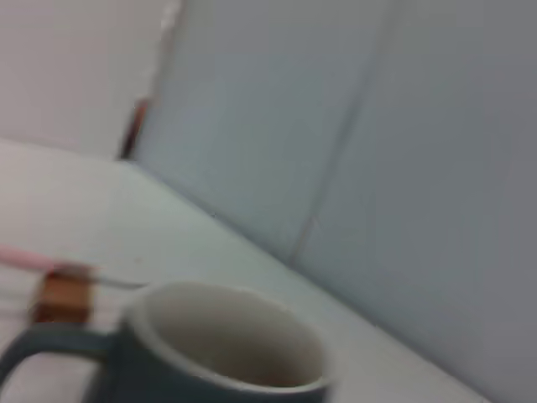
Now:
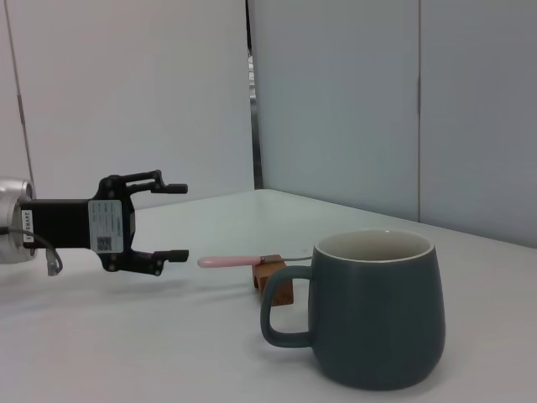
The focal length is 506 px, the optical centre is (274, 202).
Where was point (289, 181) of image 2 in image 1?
[161, 163]
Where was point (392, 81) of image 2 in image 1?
[322, 92]
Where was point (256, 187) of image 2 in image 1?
[122, 156]
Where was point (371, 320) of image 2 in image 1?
out of view
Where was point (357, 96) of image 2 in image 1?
[276, 95]
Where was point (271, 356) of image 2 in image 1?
out of view
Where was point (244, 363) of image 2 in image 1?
out of view
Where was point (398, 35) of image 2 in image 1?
[348, 41]
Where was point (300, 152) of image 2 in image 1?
[187, 134]
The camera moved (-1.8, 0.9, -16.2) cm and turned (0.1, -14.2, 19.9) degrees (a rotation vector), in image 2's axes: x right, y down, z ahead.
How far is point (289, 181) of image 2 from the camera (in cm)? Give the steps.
In image 1: (161, 163)
Lens distortion: small
Without the rotation = (161, 163) rotated by (-0.1, 14.2, -19.9) degrees = (280, 183)
Shift in x = 280 − 289 = -9 px, too small to triangulate
Estimated depth ≈ 97.6 cm
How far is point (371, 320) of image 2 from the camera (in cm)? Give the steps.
In image 1: out of view, so can't triangulate
Estimated depth ≈ 31.1 cm
